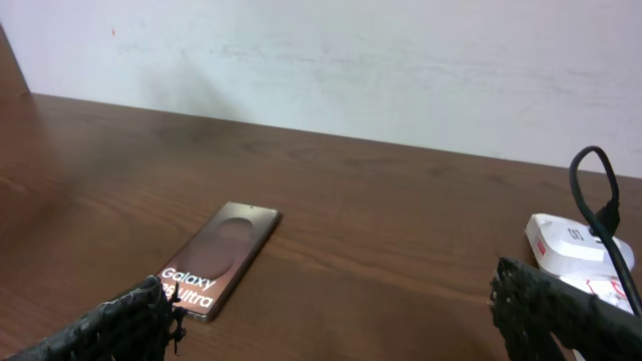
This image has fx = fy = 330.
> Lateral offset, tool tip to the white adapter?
right: 224 mm
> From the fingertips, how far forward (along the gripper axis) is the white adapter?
165 mm
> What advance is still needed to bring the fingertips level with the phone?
187 mm
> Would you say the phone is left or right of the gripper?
left
